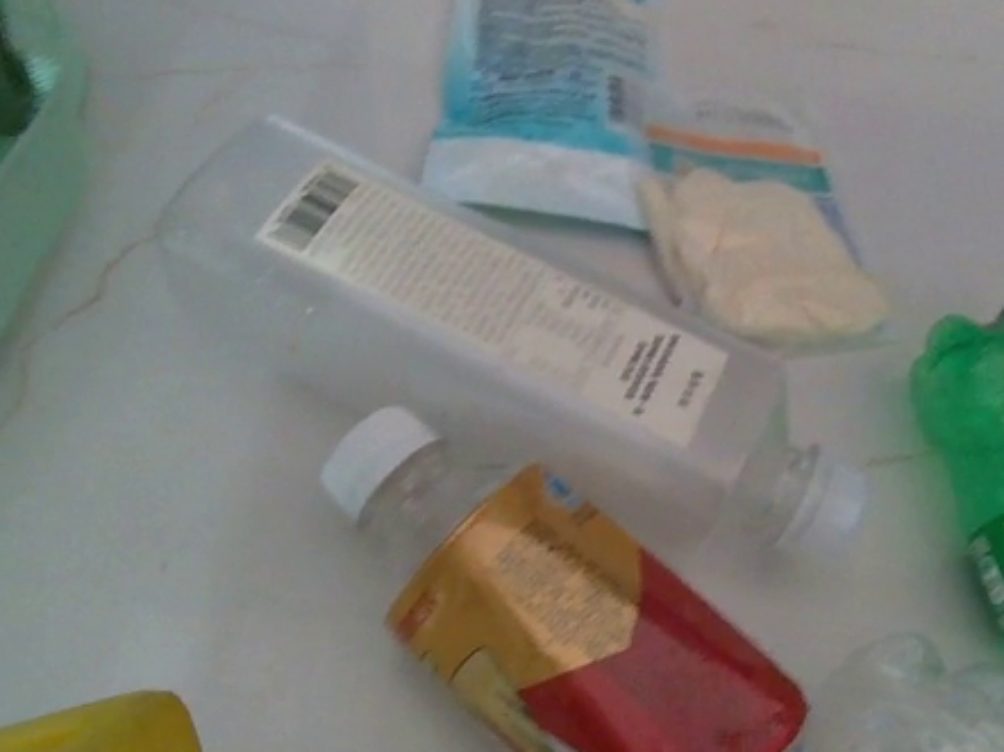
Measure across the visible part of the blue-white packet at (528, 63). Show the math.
Physical size ≈ 8.2 cm
Endpoints: (445, 53), (653, 79)
Apparent size = √((653 − 445)² + (79 − 53)²) = 210 px
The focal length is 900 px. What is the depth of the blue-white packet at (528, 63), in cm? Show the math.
Depth = focal length × physical size / apparent size = 900 × 8.2 / 210 = 35.1 cm
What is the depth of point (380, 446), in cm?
22.5
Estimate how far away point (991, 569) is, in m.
0.263
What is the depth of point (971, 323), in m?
0.284
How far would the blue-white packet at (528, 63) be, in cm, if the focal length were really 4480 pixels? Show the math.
Depth = focal length × physical size / apparent size = 4480 × 8.2 / 210 = 174.9 cm
